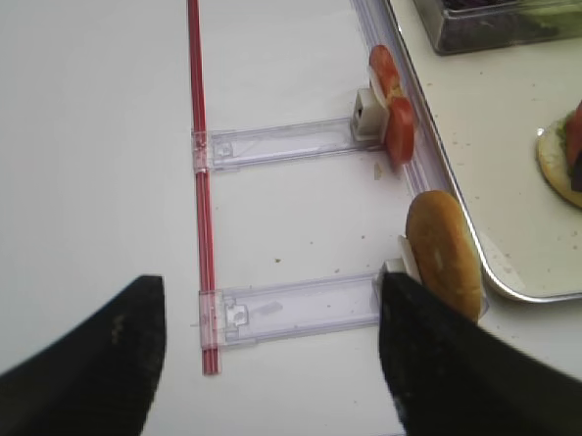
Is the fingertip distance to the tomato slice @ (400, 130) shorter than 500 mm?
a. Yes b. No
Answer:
a
